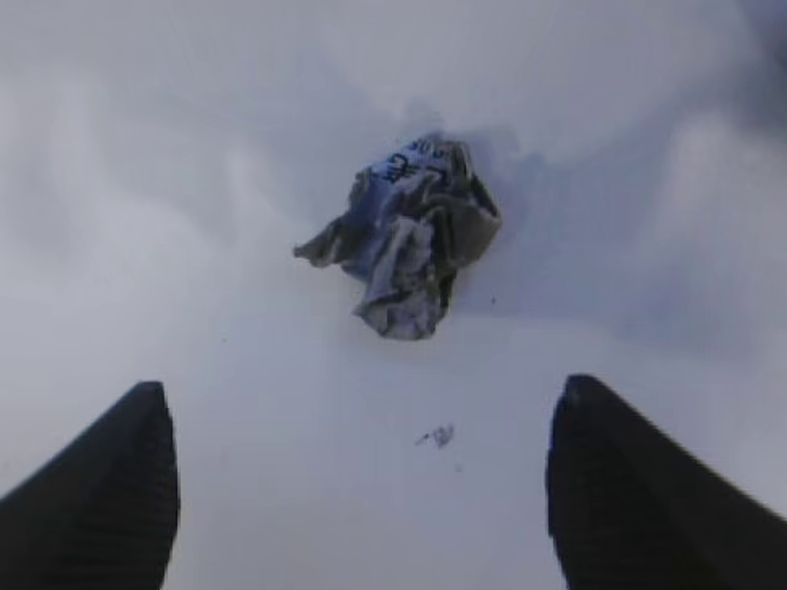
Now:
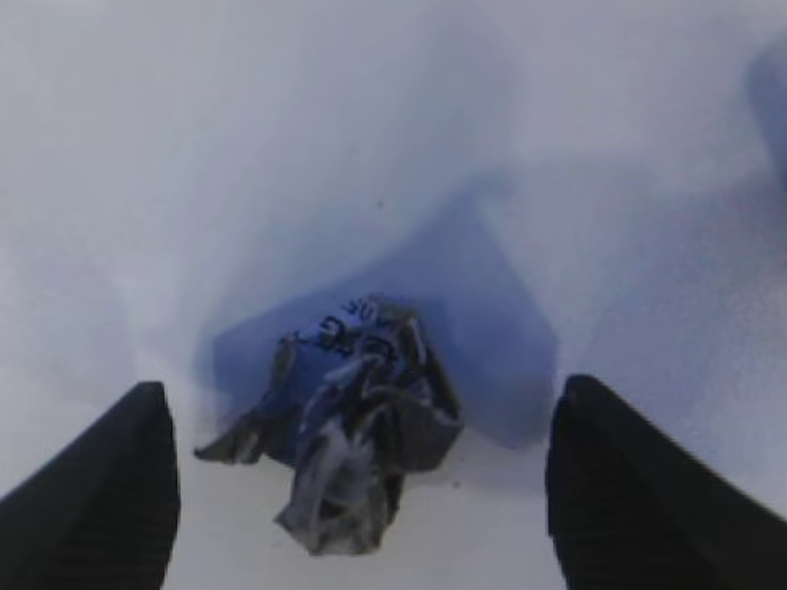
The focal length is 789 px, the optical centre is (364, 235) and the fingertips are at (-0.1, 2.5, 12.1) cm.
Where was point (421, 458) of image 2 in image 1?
[469, 250]
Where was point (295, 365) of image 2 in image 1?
[369, 191]
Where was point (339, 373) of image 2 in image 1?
[405, 182]
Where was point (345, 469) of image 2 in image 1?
[412, 238]
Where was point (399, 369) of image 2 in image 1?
[451, 185]
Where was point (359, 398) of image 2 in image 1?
[420, 203]
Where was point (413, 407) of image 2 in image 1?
[463, 207]
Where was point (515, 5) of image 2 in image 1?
out of view
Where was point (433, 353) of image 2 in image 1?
[477, 177]
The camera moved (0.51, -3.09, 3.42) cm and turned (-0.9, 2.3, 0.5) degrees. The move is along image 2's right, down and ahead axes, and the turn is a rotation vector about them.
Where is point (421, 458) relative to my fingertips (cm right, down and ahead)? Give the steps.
Match in image 1: (469, 250)
Lens distortion: small
Corrected for the turn = (469, 250) rotated by (0.9, -2.3, -0.5) degrees = (437, 237)
Shift in y = 237 - 458 = -221 px
Pixels from centre = 237 - 235 = 2 px
Depth = (focal length * move down - pixels from centre * move ahead) / shift = (789 * (-3.09) - 2 * 3.42) / (-221) = (-2438.01 - 6.84) / (-221) = -2444.85 / (-221) = 11.1 cm
Right of the camera = (x - centre x) * depth / focal length = (421 - 364) * 11.1 / 789 = 0.8 cm
Down from the camera = (y - centre y) * depth / focal length = (458 - 235) * 11.1 / 789 = 3.1 cm
Offset = (right, down, depth) - fingertips = (0.8, 3.1, 11.1) - (-0.1, 2.5, 12.1) = (0.9, 0.6, -1.0) cm
If I closed now, would that point be between the fingertips? yes
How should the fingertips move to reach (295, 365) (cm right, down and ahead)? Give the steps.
Match in image 1: (369, 191)
Lens distortion: small
Corrected for the turn = (369, 191) rotated by (0.9, -2.3, -0.5) degrees = (337, 179)
Shift in y = 179 - 365 = -186 px
Pixels from centre = 179 - 235 = -56 px
Depth = (focal length * move down - pixels from centre * move ahead) / shift = (789 * (-3.09) - (-56) * 3.42) / (-186) = (-2438.01 - (-191.52)) / (-186) = -2246.49 / (-186) = 12.1 cm
Right of the camera = (x - centre x) * depth / focal length = (295 - 364) * 12.1 / 789 = -1.1 cm
Down from the camera = (y - centre y) * depth / focal length = (365 - 235) * 12.1 / 789 = 2.0 cm
Offset = (right, down, depth) - fingertips = (-1.1, 2.0, 12.1) - (-0.1, 2.5, 12.1) = (-1.0, -0.5, 0.0) cm
If I closed now, would that point be between the fingertips? yes
